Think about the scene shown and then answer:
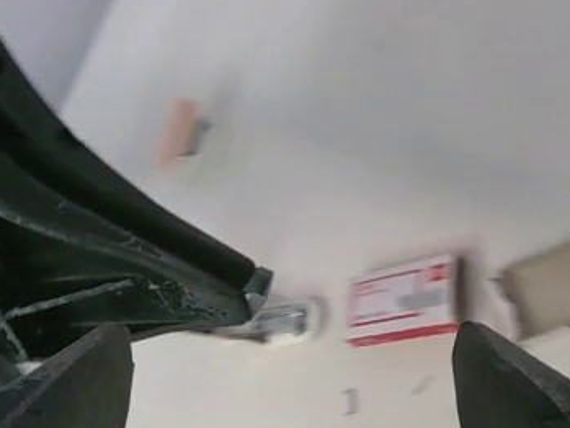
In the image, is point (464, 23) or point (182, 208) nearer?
point (464, 23)

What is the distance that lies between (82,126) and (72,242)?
0.57 metres

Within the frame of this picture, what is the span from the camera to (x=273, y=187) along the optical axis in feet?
1.62

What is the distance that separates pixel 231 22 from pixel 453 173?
307 millimetres

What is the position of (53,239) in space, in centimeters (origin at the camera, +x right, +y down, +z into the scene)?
(-7.3, 0.8, 22.2)

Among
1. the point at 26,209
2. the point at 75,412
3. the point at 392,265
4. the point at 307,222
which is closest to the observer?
the point at 75,412

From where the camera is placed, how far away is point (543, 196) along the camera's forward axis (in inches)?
13.45

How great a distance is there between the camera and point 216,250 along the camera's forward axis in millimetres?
237

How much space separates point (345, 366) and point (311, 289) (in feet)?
0.19

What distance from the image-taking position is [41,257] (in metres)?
0.23

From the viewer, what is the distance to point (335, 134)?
1.536ft

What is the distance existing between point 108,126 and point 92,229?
1.707 ft

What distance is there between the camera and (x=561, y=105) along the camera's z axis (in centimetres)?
35.5

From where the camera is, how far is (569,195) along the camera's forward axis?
33.2 centimetres

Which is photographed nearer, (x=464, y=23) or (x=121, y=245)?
(x=121, y=245)

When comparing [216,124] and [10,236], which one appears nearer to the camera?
[10,236]

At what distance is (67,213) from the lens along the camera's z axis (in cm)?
21.8

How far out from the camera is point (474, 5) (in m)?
0.42

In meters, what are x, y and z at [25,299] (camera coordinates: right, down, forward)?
(-0.085, 0.028, 0.231)

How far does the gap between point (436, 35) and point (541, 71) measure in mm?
85

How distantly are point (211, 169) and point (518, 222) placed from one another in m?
0.28

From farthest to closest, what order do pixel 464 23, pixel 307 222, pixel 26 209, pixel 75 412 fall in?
pixel 307 222 > pixel 464 23 > pixel 26 209 > pixel 75 412

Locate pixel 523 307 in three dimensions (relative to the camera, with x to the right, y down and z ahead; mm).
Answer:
(111, 44, 323)
